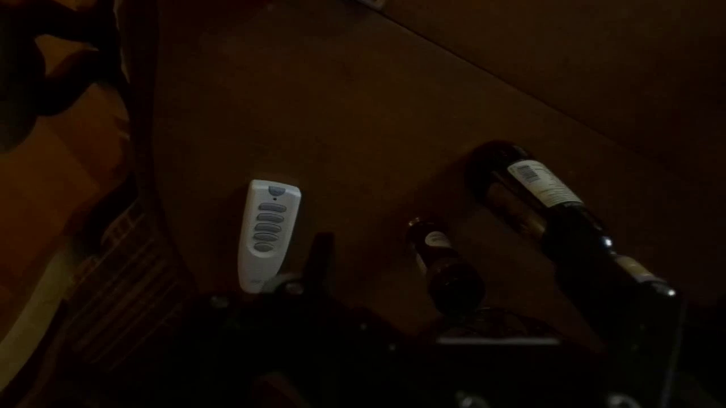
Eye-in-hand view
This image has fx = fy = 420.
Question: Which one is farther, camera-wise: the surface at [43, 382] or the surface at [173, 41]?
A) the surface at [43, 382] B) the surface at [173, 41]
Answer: A) the surface at [43, 382]

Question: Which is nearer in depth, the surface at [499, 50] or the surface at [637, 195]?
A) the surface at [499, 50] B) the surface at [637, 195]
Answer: A) the surface at [499, 50]

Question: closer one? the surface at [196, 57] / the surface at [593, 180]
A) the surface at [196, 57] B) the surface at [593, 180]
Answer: A) the surface at [196, 57]

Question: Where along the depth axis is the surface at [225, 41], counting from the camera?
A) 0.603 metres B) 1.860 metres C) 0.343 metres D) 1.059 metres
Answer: C) 0.343 metres

